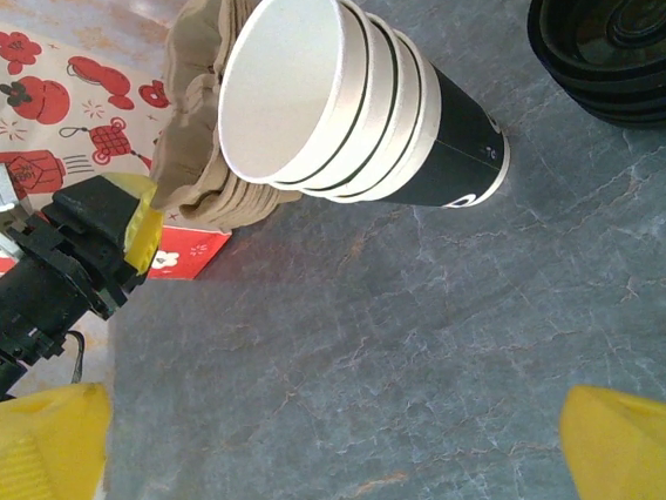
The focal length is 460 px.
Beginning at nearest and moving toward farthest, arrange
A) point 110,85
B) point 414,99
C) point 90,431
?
1. point 90,431
2. point 414,99
3. point 110,85

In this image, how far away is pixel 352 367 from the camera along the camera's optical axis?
362 millimetres

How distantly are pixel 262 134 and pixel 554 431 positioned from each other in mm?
222

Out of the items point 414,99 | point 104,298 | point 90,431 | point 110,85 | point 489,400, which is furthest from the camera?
point 110,85

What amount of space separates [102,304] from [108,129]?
0.20m

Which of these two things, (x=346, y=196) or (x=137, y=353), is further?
(x=137, y=353)

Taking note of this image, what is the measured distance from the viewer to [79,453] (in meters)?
0.08

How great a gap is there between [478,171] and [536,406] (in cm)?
13.6

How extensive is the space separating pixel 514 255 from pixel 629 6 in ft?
0.45

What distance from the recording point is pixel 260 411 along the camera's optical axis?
0.44m

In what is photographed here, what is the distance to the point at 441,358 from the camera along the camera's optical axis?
30.5 cm

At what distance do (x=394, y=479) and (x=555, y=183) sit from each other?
0.23 m

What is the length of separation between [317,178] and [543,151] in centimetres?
15.2

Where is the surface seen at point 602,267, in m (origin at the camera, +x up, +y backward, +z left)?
(-0.009, -0.239, -0.142)

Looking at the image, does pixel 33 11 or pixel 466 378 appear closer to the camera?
pixel 466 378

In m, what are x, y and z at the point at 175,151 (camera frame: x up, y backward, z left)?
(0.090, -0.419, 0.145)

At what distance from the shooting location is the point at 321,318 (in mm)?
392

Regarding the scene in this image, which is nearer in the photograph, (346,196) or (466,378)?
(346,196)

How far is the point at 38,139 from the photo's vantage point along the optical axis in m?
0.40

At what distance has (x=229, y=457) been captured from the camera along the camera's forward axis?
1.563ft

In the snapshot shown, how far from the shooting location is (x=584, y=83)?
186mm

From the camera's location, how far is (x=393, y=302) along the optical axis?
1.109 feet

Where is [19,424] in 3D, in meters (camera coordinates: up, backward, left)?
(-0.028, -0.073, 0.050)
